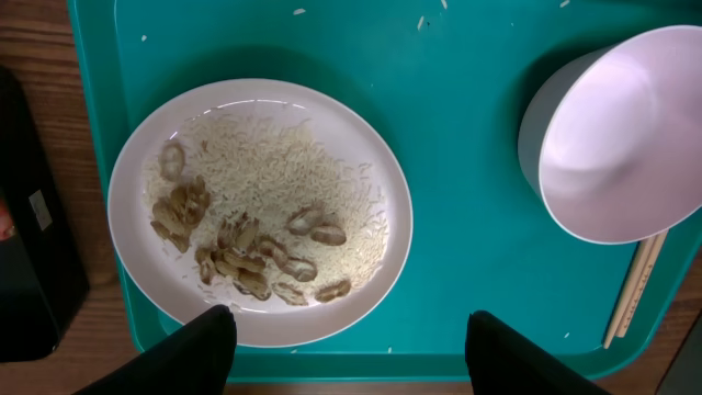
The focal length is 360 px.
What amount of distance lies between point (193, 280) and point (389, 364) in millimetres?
172

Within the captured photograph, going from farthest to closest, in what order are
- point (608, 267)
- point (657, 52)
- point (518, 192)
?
point (608, 267) > point (518, 192) > point (657, 52)

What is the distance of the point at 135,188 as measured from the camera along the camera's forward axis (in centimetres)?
21.6

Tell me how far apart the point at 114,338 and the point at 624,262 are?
1.328 feet

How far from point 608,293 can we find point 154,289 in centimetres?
34.9

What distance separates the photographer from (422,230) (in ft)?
0.837

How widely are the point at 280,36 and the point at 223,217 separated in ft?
0.372

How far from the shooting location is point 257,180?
21.8 centimetres

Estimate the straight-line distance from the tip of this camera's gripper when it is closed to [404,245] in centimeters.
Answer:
14.6

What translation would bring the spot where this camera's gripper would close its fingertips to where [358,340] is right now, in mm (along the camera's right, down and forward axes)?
(6, 83, 197)

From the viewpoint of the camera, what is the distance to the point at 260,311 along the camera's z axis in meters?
0.264

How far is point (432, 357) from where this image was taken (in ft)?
0.996

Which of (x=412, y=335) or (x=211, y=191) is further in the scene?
(x=412, y=335)

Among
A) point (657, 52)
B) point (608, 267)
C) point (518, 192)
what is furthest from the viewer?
point (608, 267)

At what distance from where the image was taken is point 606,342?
30.8cm

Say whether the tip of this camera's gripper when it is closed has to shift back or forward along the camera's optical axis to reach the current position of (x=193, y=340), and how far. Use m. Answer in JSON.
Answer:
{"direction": "back", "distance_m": 0.023}

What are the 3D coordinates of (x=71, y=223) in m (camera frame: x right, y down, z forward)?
(-0.186, 0.016, 0.234)

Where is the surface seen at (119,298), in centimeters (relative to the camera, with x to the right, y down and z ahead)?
(-17.1, 7.4, 25.9)

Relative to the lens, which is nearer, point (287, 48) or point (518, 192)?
point (287, 48)

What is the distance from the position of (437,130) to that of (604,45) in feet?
0.370

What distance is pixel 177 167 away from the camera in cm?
21.6

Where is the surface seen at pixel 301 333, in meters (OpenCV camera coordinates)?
(-0.037, 0.099, 0.261)

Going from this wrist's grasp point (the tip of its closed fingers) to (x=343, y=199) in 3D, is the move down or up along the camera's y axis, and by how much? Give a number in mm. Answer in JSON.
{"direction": "up", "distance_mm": 33}

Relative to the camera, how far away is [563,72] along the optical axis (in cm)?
20.2

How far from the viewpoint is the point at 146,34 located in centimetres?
19.4

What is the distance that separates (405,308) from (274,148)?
16.2 centimetres

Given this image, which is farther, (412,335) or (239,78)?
(412,335)
